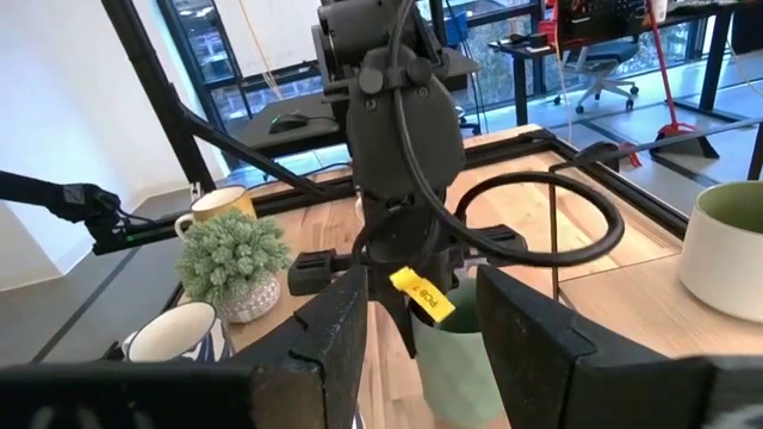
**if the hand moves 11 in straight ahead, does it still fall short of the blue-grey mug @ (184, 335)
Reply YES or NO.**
NO

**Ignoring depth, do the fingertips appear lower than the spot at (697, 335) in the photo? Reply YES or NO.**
NO.

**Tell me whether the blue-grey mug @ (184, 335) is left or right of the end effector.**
Confirmed: left.

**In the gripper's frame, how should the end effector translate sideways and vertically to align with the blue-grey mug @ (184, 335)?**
It's 8.8 in left and 7.9 in down.

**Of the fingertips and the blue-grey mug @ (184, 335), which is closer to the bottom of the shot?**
The blue-grey mug @ (184, 335) is nearer the bottom of the shot than the fingertips.

